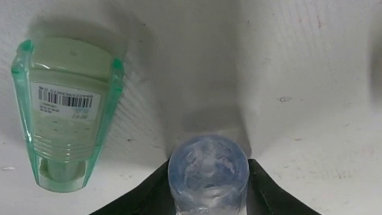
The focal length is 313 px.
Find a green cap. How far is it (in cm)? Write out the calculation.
Location: (68, 112)
Endpoints: (16, 98), (108, 130)
Size in the image = sqrt((108 - 16)^2 + (130 - 98)^2) = 97 px
True size: about 2.8 cm
Distance = focal length * true size / size in the image = 313 * 2.8 / 97 = 9.0 cm
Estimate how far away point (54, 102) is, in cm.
8.3
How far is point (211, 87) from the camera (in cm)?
10.5
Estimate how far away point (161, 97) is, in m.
0.11
